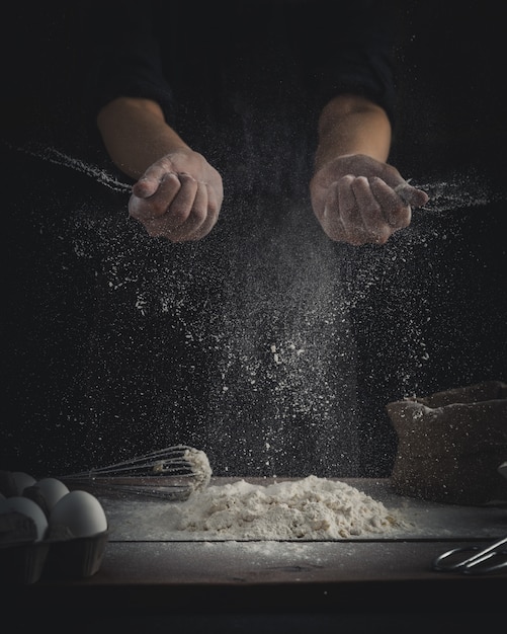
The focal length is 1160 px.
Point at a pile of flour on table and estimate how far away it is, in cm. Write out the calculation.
Pixel: (285, 511)
Edges: (180, 509), (405, 524)
Apparent size = √((405 − 180)² + (524 − 509)²) = 225 px
Actual size ≈ 21.1 cm
Depth = focal length × actual size ÷ apparent size = 1160 × 21.1 ÷ 225 = 108.8 cm
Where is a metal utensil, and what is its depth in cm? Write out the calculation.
Pixel: (150, 475)
Edges: (63, 481), (210, 469)
Apparent size = √((210 − 63)² + (481 − 469)²) = 147 px
Actual size ≈ 16.3 cm
Depth = focal length × actual size ÷ apparent size = 1160 × 16.3 ÷ 147 = 128.6 cm
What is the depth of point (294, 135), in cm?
133.0
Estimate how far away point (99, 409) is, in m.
1.293
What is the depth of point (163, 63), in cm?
132.1
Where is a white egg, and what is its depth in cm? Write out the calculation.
Pixel: (79, 513)
Edges: (53, 507), (106, 522)
Apparent size = √((106 − 53)² + (522 − 507)²) = 55 px
Actual size ≈ 4.6 cm
Depth = focal length × actual size ÷ apparent size = 1160 × 4.6 ÷ 55 = 97.0 cm
